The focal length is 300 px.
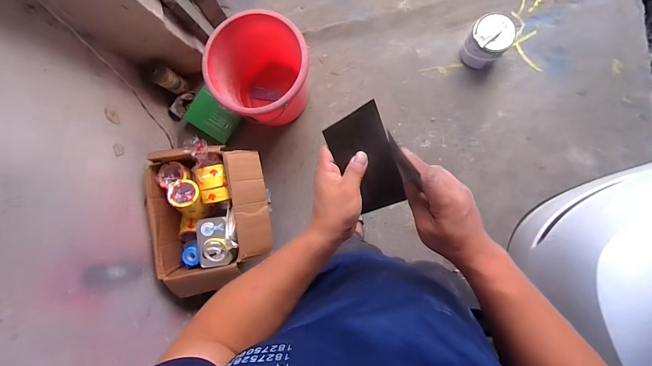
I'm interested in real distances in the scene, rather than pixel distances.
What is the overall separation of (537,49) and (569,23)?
182mm

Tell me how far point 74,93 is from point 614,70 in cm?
211.1

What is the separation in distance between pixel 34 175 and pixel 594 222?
133.0 centimetres

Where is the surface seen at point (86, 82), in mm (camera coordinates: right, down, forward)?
(-769, -323, 969)

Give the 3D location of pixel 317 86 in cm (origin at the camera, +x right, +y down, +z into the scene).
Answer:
(-3.9, -45.0, 140.7)

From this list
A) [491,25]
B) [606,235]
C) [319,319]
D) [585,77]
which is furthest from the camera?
[585,77]

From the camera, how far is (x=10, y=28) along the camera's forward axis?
2.629ft

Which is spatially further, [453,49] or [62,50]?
[453,49]

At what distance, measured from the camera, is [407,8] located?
1.39 metres

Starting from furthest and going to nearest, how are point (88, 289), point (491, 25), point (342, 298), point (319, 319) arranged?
point (491, 25) → point (88, 289) → point (342, 298) → point (319, 319)

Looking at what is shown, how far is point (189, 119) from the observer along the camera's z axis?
1.41 m

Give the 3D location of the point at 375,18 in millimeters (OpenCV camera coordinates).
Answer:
(230, -771, 1411)

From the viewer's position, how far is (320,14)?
1.44 m

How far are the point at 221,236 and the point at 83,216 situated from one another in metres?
0.41

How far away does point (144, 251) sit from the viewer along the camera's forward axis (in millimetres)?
1034

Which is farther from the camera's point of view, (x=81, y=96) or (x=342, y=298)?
(x=81, y=96)

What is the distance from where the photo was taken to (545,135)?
4.406 ft

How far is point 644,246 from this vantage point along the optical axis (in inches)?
23.10

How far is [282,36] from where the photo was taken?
1359 mm

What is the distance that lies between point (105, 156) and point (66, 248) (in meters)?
0.36

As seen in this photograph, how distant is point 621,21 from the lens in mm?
1352

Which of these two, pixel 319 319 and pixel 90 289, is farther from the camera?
pixel 90 289

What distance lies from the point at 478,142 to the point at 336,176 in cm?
124.2
